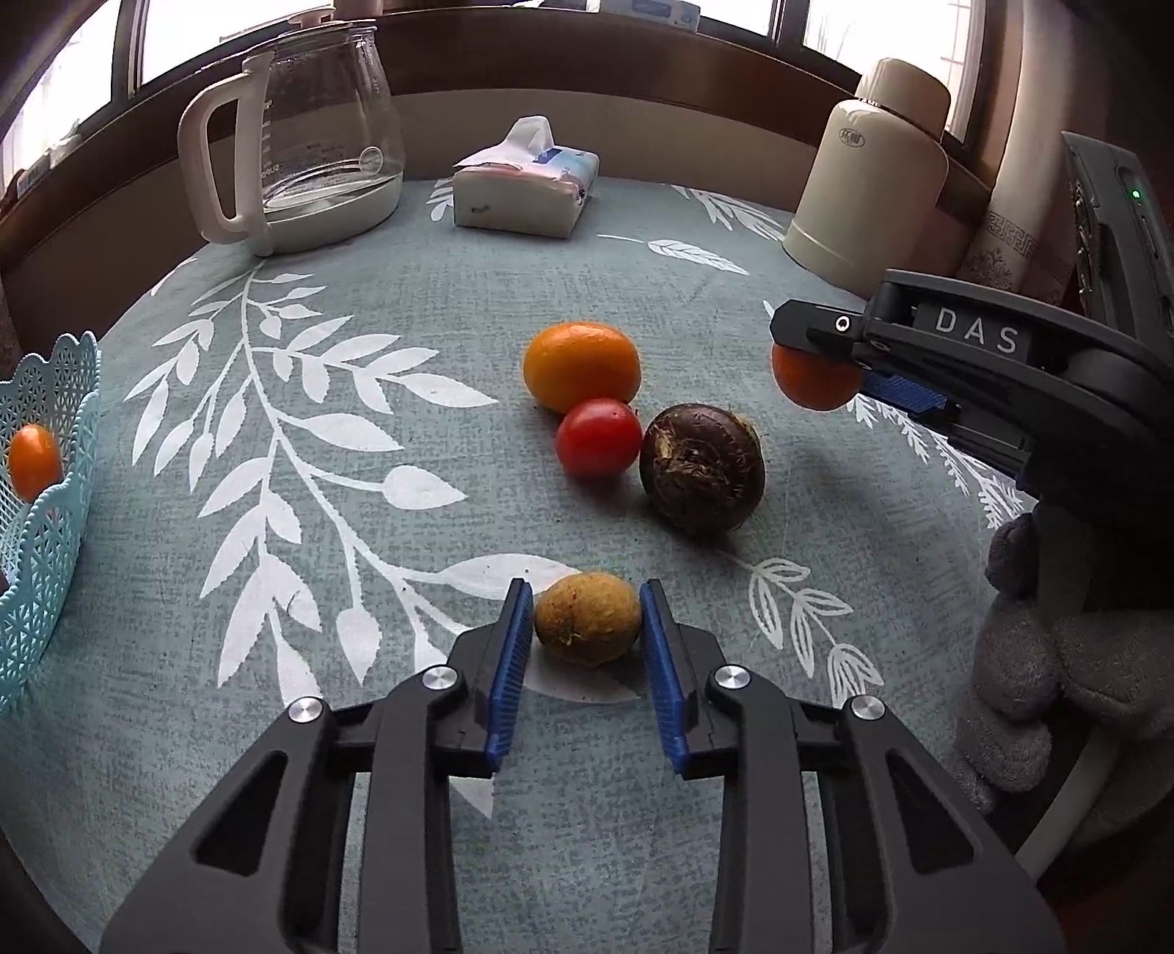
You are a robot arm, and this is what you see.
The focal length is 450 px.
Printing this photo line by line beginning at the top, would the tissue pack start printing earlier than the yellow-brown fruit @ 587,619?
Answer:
yes
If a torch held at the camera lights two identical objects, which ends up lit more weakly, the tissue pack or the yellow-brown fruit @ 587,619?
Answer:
the tissue pack
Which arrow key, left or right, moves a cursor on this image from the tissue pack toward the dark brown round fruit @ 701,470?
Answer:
right
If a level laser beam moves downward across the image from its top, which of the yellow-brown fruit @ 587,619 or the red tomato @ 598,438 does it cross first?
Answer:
the red tomato
